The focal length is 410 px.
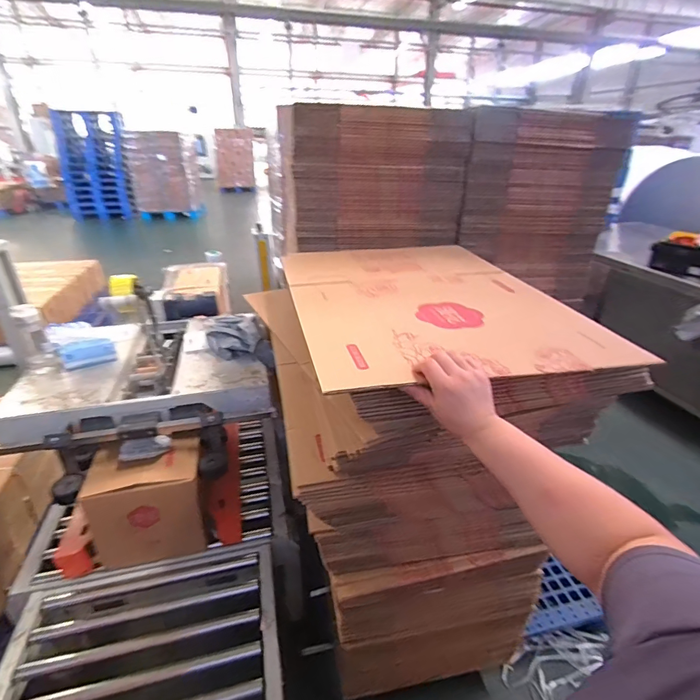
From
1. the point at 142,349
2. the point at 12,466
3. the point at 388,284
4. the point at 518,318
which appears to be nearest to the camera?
the point at 518,318

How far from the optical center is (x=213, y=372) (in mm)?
1237

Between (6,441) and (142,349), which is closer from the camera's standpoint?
(6,441)

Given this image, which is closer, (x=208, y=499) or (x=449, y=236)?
(x=208, y=499)

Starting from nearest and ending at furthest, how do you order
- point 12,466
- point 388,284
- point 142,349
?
point 388,284 → point 142,349 → point 12,466

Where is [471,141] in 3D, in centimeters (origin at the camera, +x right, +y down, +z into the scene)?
(37.2, -63.6, 124.2)

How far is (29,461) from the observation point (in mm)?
1668

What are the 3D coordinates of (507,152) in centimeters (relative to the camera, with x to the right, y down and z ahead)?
(47.8, -60.1, 123.7)

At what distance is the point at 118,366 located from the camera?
127.5 cm

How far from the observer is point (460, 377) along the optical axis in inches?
19.95

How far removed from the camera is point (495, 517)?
91.4 cm

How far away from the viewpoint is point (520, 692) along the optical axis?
1.393 m

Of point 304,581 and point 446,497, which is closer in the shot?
point 446,497

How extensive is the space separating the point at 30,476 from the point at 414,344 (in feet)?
6.000

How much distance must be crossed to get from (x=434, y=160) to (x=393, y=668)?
160.2 centimetres

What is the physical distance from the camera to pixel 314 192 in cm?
122.5

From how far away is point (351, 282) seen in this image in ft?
3.065

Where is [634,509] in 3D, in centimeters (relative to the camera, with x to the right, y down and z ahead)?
(30.2, 16.9, 43.1)

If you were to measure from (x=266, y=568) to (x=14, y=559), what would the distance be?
42.64 inches

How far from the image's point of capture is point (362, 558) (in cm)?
87.7

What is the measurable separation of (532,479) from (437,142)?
106.6cm

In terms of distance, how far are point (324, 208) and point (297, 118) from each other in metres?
0.255

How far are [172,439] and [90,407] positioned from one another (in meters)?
0.227
